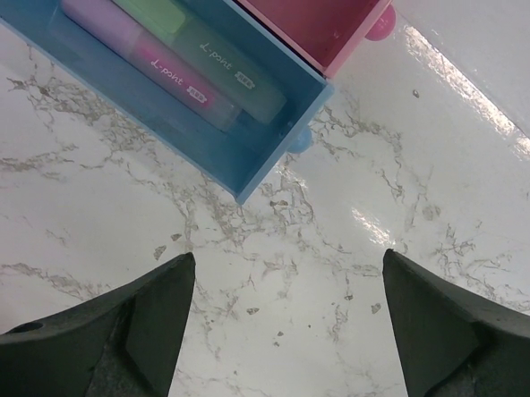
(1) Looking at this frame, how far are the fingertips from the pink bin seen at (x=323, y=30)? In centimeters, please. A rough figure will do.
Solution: 15 centimeters
